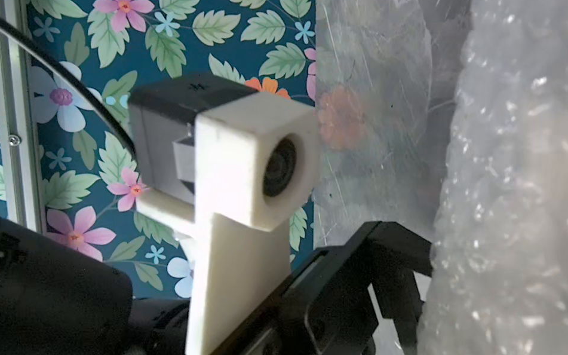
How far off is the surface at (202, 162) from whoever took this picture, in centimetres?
Looks like 11.7 centimetres.
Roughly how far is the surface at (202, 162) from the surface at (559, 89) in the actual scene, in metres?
0.088 metres
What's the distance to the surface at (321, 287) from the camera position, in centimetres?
Roughly 15.5 centimetres.
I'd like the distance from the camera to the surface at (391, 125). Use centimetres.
Somewhere near 31.9 centimetres.
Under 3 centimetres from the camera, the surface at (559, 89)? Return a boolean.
false
